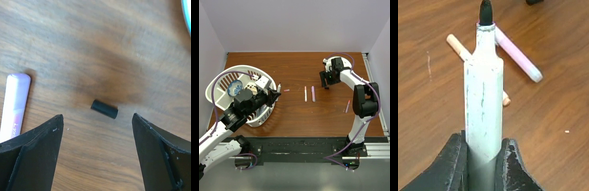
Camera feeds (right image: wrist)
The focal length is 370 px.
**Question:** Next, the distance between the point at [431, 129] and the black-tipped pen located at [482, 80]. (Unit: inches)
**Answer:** That's roughly 13.2 in.

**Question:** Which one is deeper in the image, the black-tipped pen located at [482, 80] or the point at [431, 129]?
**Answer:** The point at [431, 129].

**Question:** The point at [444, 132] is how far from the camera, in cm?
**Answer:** About 44.1 cm.

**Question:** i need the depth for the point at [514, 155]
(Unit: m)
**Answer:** Roughly 0.120 m.

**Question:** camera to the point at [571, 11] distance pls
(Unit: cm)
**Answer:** Somewhere near 56.4 cm.

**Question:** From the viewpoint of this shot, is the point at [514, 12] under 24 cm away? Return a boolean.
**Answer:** false

